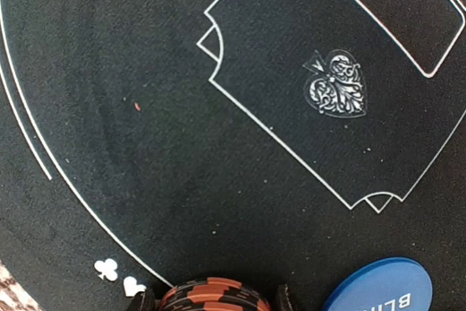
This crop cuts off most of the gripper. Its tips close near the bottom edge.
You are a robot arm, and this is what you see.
Question: Compute the distance between the fingertips and the blue button. In millimeters, please.
Answer: 59 mm

